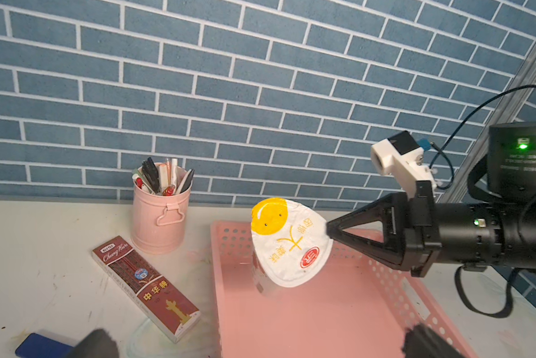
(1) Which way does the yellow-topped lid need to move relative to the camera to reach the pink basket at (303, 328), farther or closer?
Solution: farther
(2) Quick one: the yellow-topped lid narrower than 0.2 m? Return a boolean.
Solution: true
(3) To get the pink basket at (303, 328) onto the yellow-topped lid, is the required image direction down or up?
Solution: up
